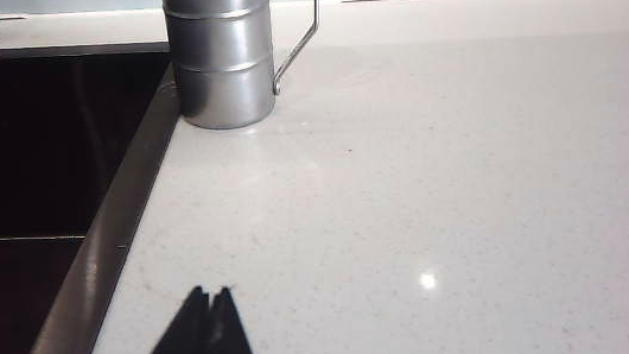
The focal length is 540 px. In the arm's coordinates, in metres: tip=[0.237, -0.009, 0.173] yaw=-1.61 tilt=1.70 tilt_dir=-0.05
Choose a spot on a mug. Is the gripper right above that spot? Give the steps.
Mug: at (218, 38)
Spot straight below the gripper: below the picture
Error right in the picture ≈ -0.024 m
Error up in the picture ≈ 0.238 m
Picture right, in the arm's axes = (cos(yaw), sin(yaw)) = (cos(-1.61), sin(-1.61)) = (-0.039, -0.999)
Picture up, in the arm's axes = (-sin(yaw), cos(yaw)) = (0.999, -0.039)
Move = error right * picture right + error up * picture up = -0.024 * (-0.039, -0.999) + 0.238 * (0.999, -0.039) = (0.239, 0.015) m
New position = tip + move = (0.237, -0.009) + (0.239, 0.015) = (0.476, 0.006) m
Distance to move = sqrt(0.239^2 + 0.015^2) = 0.239 m
Lined up (within 0.02 m)? 0.239 >= 0.02, so no
